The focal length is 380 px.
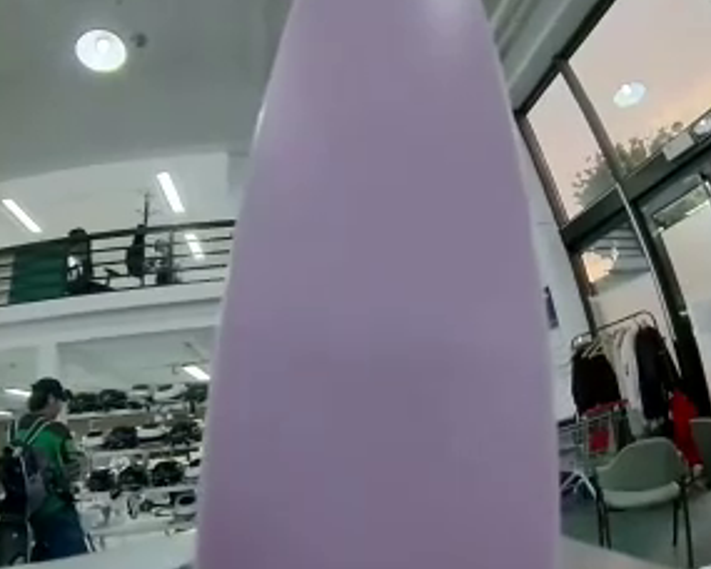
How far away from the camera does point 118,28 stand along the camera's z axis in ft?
11.957

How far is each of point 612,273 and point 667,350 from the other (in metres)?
1.020

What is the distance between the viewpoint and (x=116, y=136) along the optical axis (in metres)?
4.699

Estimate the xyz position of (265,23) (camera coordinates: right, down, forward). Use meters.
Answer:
(-1.104, -3.216, 4.188)

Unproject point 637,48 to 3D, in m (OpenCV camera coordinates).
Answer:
(2.477, -2.202, 2.658)

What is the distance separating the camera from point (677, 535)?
1483 millimetres

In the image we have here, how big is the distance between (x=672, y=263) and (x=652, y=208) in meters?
0.507

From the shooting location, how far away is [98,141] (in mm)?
4663

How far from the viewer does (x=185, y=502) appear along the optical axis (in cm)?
350.5

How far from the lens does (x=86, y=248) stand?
13.419 ft

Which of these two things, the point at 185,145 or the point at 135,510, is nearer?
the point at 135,510

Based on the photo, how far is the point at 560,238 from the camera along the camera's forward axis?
3774mm

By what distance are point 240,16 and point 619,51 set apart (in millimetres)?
4092

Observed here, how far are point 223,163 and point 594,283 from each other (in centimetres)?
493.9

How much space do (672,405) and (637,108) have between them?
256.2 cm

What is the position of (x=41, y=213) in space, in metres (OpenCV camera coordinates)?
(-5.102, -1.282, 5.185)

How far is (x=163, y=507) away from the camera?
11.318 feet

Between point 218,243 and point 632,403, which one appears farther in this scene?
point 218,243

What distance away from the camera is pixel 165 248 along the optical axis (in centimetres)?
437.2

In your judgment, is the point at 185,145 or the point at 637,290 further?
the point at 185,145

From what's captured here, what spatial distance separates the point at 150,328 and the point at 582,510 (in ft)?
14.540

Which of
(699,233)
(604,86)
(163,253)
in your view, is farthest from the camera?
(163,253)

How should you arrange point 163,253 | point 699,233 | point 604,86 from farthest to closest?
point 163,253
point 604,86
point 699,233
